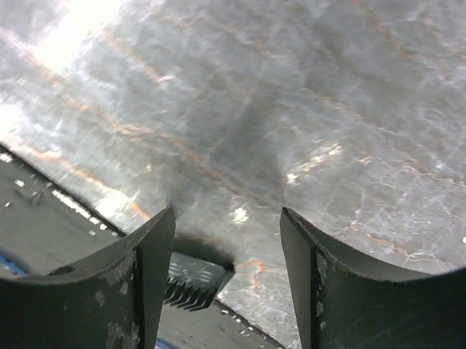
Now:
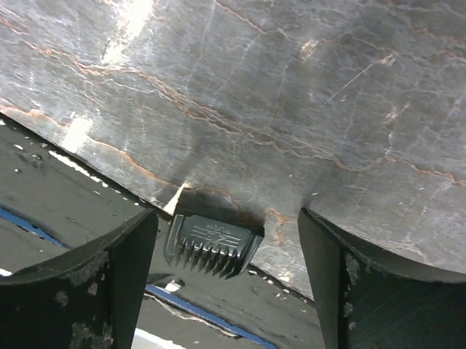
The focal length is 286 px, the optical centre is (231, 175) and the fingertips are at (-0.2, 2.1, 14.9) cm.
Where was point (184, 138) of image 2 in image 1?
[193, 195]
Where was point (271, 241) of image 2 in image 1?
[247, 285]
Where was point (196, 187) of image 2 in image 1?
[192, 237]
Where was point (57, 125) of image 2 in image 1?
[70, 169]
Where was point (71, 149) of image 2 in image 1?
[77, 192]
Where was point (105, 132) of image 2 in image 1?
[119, 181]
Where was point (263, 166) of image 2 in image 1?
[256, 225]
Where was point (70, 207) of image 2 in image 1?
[57, 244]
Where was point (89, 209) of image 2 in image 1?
[77, 247]
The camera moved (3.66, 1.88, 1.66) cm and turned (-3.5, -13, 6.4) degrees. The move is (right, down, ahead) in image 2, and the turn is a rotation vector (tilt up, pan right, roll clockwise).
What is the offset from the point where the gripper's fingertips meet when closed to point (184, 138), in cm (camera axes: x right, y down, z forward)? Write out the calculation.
Match in image 1: (193, 195)
Lens distortion: small
With the camera's turn undone = (193, 195) rotated by (3.5, 13, -6.4) degrees = (260, 178)
Parallax in x = 260 - 184 = 76 px
Pixels from centre = 260 - 231 = 29 px
Depth = (focal length * move right - pixels from centre * move ahead) / parallax = (286 * 3.66 - 29 * 1.66) / 76 = (1046.76 - 48.14) / 76 = 998.62 / 76 = 13.1 cm
Right of the camera = (x - centre x) * depth / focal length = (184 - 231) * 13.1 / 286 = -2.2 cm
Down from the camera = (y - centre y) * depth / focal length = (138 - 175) * 13.1 / 286 = -1.7 cm
Offset = (right, down, depth) - fingertips = (-2.2, -1.7, 13.1) - (-0.2, 2.1, 14.9) = (-2.0, -3.8, -1.8) cm
Between the fingers? no
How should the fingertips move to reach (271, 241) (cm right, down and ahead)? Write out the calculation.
Match in image 1: (247, 285)
Lens distortion: small
With the camera's turn undone = (247, 285) rotated by (3.5, 13, -6.4) degrees = (325, 264)
Parallax in x = 325 - 271 = 54 px
Pixels from centre = 325 - 231 = 94 px
Depth = (focal length * move right - pixels from centre * move ahead) / parallax = (286 * 3.66 - 94 * 1.66) / 54 = (1046.76 - 156.04) / 54 = 890.72 / 54 = 16.5 cm
Right of the camera = (x - centre x) * depth / focal length = (271 - 231) * 16.5 / 286 = 2.3 cm
Down from the camera = (y - centre y) * depth / focal length = (241 - 175) * 16.5 / 286 = 3.8 cm
Offset = (right, down, depth) - fingertips = (2.3, 3.8, 16.5) - (-0.2, 2.1, 14.9) = (2.5, 1.7, 1.6) cm
Between the fingers? no
